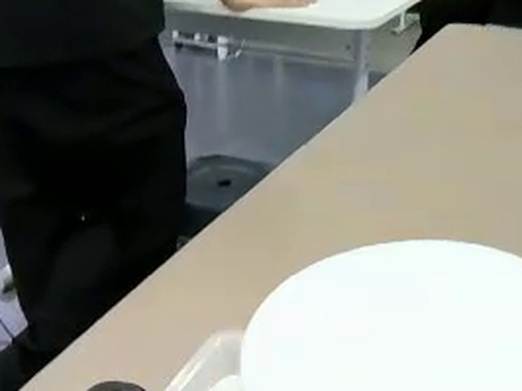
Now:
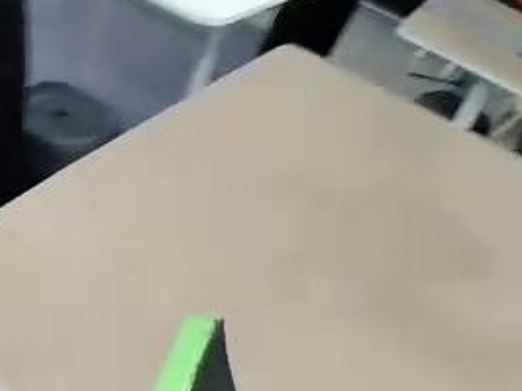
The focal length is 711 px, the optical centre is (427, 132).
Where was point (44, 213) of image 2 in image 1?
[282, 206]
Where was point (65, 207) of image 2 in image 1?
[305, 195]
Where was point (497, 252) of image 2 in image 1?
out of view
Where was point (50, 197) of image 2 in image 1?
[281, 191]
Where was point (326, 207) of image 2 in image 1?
out of view
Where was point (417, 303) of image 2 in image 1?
out of view
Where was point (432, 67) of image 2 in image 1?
out of view
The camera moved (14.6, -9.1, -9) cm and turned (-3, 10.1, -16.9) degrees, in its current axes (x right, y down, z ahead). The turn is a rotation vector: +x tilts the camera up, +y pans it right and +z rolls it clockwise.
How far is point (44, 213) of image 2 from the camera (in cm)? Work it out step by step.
Match in image 1: (282, 206)
Lens distortion: too large to triangulate
Depth ≈ 57.5 cm
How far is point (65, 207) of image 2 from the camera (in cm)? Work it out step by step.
Match in image 1: (305, 195)
Lens distortion: too large to triangulate
Depth ≈ 59.5 cm
